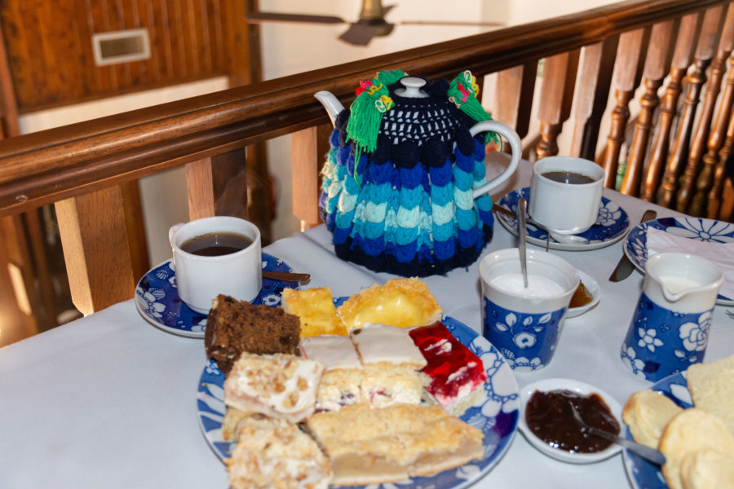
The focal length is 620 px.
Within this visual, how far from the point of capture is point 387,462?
0.61m

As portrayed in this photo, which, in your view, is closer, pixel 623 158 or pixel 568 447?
pixel 568 447

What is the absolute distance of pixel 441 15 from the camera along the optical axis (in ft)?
12.7

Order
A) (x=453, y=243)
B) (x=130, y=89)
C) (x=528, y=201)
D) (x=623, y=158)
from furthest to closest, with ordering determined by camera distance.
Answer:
(x=130, y=89)
(x=623, y=158)
(x=528, y=201)
(x=453, y=243)

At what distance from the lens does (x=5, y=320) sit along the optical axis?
3.85 meters

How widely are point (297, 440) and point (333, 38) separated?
14.4 ft

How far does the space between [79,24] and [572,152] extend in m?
3.24

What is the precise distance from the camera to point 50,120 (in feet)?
12.9

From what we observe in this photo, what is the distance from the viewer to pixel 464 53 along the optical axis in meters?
1.38

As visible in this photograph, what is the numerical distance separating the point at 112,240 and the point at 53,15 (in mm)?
3306

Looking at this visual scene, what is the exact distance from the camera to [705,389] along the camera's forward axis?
2.28ft

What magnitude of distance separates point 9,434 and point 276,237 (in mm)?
4905

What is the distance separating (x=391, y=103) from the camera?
2.93 ft

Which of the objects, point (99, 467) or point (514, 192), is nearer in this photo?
point (99, 467)

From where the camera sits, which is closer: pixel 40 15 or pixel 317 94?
pixel 317 94

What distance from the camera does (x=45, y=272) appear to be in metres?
4.39

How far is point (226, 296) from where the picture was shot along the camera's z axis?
0.78 m

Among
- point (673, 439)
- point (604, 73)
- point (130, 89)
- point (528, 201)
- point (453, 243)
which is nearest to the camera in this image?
point (673, 439)

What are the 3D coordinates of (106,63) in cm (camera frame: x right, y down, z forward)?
(-169, -117, 404)

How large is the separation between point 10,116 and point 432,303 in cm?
373

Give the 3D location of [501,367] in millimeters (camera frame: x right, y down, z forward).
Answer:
(161, 146, 743)

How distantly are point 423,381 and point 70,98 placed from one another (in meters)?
3.93

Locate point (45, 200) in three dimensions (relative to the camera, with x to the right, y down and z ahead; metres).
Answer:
(-0.46, -0.06, 0.90)
